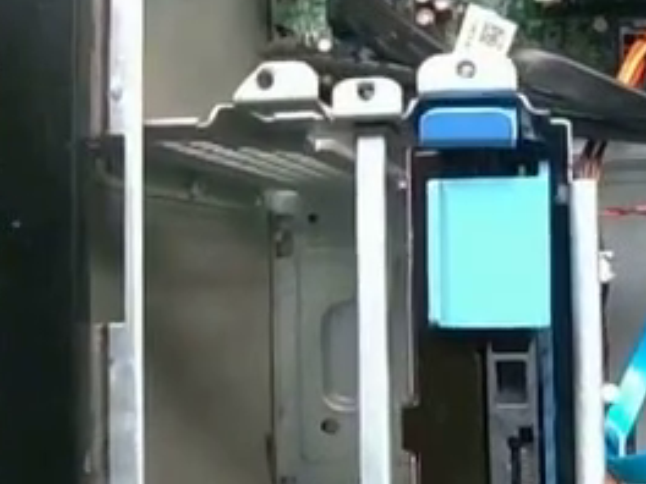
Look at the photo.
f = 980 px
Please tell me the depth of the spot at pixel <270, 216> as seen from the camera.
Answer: Approximately 33.8 centimetres.
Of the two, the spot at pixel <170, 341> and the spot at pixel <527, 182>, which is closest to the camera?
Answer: The spot at pixel <527, 182> sits closer.
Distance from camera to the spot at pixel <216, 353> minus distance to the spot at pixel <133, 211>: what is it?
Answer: Around 11.1 centimetres, I think.
